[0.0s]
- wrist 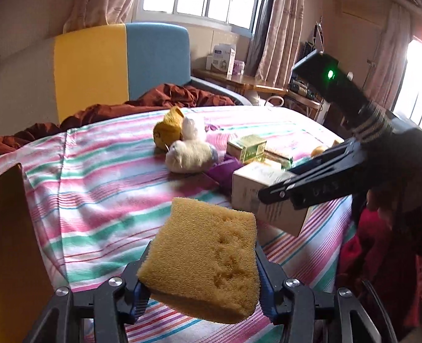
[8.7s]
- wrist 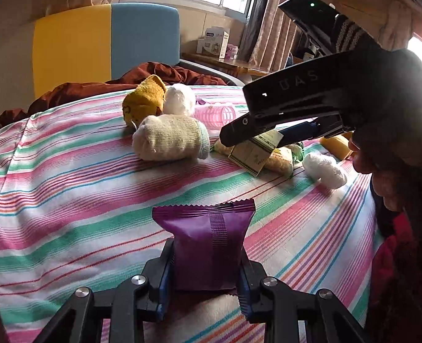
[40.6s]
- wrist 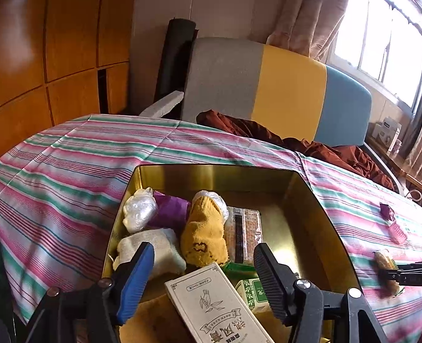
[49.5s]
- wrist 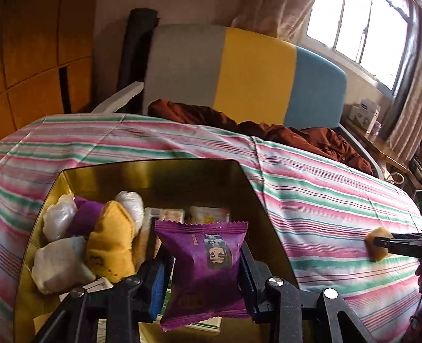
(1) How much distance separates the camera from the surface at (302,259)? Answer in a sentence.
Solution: As far as I can tell, the surface at (302,259) is 22.2 centimeters from the camera.
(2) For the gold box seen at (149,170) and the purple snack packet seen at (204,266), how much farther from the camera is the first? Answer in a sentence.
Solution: How much farther the gold box seen at (149,170) is than the purple snack packet seen at (204,266) from the camera: 18.3 centimeters.
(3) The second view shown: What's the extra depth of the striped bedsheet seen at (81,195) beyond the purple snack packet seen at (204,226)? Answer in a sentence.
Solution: Along the optical axis, the striped bedsheet seen at (81,195) is offset behind the purple snack packet seen at (204,226) by 4.2 centimeters.
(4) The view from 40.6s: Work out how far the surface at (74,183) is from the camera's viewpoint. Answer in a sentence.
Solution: The surface at (74,183) sits 29.6 centimeters from the camera.
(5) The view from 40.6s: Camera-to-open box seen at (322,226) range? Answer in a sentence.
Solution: Relative to the camera, the open box seen at (322,226) sits at a depth of 23.6 centimeters.
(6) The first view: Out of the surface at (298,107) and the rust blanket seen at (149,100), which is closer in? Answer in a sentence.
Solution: The nearer to the camera, of the surface at (298,107) and the rust blanket seen at (149,100), is the rust blanket seen at (149,100).
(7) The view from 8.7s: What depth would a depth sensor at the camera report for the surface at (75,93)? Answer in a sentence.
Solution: The depth at the surface at (75,93) is 30.8 centimeters.
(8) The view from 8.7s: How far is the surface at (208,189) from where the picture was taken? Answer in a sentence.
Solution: The surface at (208,189) sits 17.7 centimeters from the camera.
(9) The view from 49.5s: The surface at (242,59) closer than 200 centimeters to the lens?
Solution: yes
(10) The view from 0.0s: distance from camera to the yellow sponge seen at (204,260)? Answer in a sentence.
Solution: The photo places the yellow sponge seen at (204,260) at a depth of 8.5 centimeters.
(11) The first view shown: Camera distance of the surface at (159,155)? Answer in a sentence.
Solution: The camera is separated from the surface at (159,155) by 31.9 centimeters.
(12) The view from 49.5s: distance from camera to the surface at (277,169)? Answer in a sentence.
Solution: The camera sees the surface at (277,169) at a depth of 38.7 centimeters.
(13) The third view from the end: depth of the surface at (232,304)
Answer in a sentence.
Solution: As far as I can tell, the surface at (232,304) is 9.6 centimeters from the camera.
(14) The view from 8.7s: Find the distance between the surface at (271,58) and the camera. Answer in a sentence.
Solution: The surface at (271,58) sits 143.4 centimeters from the camera.
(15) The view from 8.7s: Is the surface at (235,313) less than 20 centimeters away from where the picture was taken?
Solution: yes
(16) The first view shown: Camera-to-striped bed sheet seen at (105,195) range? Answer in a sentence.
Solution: As far as I can tell, the striped bed sheet seen at (105,195) is 22.3 centimeters from the camera.
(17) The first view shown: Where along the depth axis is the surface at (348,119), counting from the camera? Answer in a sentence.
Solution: The surface at (348,119) lies at roughly 10.3 centimeters from the camera.
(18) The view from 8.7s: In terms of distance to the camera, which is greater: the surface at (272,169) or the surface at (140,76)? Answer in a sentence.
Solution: Ranking the surface at (272,169) and the surface at (140,76) by depth, the farther comes out as the surface at (140,76).
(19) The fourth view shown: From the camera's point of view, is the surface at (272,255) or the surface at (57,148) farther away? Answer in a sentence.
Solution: Of the surface at (57,148) and the surface at (272,255), the one with the larger depth is the surface at (57,148).
